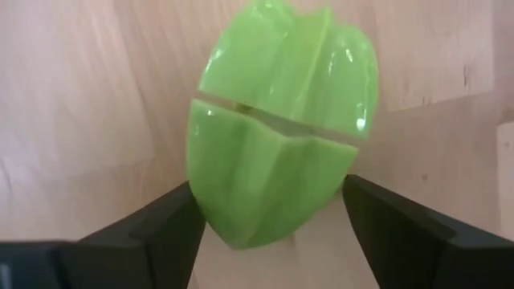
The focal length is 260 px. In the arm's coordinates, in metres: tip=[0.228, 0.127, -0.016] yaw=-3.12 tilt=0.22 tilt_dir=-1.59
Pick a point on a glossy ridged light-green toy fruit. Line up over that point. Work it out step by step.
Glossy ridged light-green toy fruit: at (269, 128)
Going straight down, the gripper lands at: (281, 186)
Offset right in the picture: about -0.007 m
Offset up in the picture: about 0.027 m
Picture right, in the arm's axes = (cos(yaw), sin(yaw)) = (cos(-3.12), sin(-3.12)) = (-1.000, -0.022)
Picture up, in the arm's axes = (-sin(yaw), cos(yaw)) = (0.022, -1.000)
Move = offset right * picture right + offset up * picture up = -0.007 * (-1.000, -0.022) + 0.027 * (0.022, -1.000) = (0.008, -0.027) m
Goal = tip + move = (0.228, 0.127) + (0.008, -0.027) = (0.236, 0.100) m
Length of the move = sqrt(0.008^2 + (-0.027)^2) = 0.028 m
Lined up to begin with (within 0.02 m)? 0.028 >= 0.02, so no
